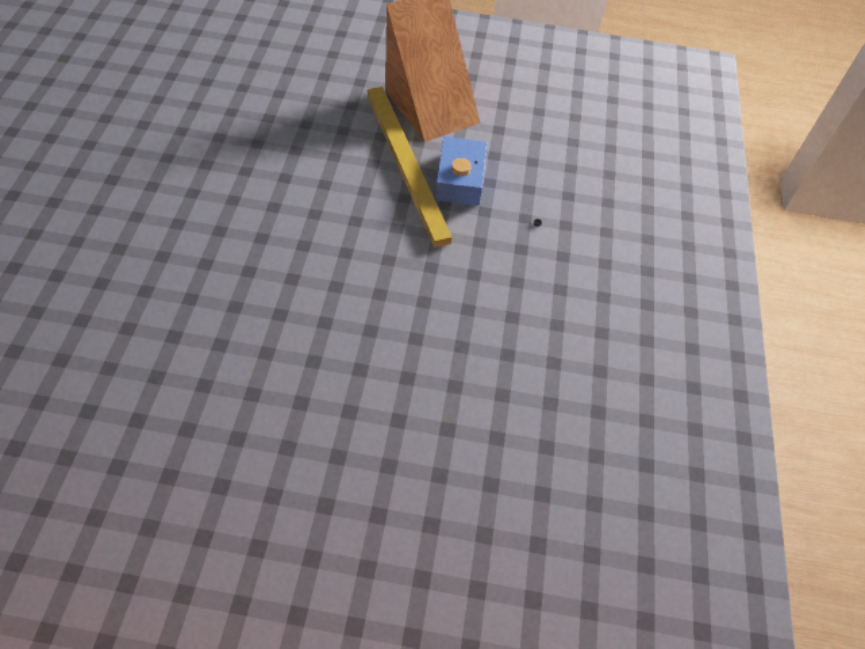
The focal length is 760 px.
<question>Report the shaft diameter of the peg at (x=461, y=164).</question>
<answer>2.5 cm</answer>
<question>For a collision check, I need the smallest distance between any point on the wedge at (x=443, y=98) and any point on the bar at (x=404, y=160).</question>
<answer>0.6 cm</answer>
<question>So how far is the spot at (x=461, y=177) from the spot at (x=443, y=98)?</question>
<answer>15.1 cm</answer>
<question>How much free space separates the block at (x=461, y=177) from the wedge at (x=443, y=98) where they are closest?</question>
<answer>3.1 cm</answer>
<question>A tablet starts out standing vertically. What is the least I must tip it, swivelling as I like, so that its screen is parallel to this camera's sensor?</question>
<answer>56°</answer>
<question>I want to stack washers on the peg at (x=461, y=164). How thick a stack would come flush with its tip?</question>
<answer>0.9 cm</answer>
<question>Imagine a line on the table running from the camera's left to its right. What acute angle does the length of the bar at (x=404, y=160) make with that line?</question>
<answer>71°</answer>
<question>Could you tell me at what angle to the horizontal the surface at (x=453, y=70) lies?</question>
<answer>50°</answer>
